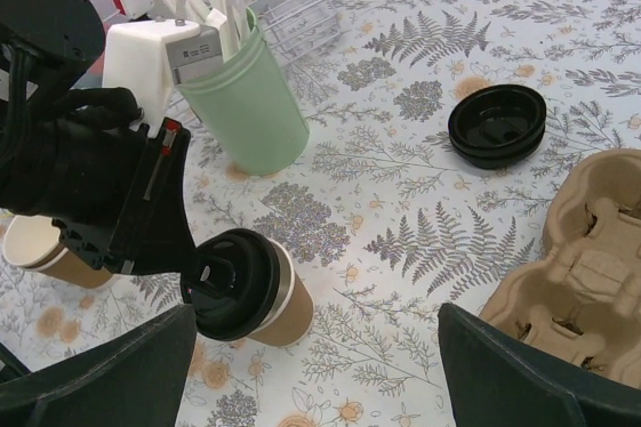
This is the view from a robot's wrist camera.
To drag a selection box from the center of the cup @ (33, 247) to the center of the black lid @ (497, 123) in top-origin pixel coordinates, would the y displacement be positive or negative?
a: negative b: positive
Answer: a
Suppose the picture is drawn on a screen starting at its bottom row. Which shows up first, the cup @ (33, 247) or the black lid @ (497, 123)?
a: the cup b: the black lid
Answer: a
